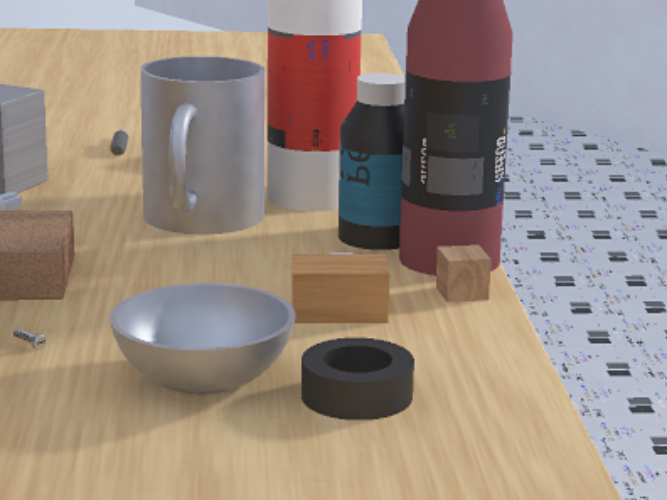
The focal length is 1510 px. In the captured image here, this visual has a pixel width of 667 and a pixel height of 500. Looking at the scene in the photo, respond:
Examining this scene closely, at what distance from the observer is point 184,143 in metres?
0.88

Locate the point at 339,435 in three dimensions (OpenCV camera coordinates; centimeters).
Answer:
(0.3, 8.2, 67.3)

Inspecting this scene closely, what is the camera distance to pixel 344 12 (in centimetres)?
94.6

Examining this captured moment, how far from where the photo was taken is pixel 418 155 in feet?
2.81

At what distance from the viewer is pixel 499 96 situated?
844 mm

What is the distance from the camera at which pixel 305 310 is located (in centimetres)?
79.6

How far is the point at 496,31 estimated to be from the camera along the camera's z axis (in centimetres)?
83.0

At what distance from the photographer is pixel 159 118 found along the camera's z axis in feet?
3.01

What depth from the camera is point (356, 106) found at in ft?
2.96

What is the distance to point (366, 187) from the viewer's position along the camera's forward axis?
900mm
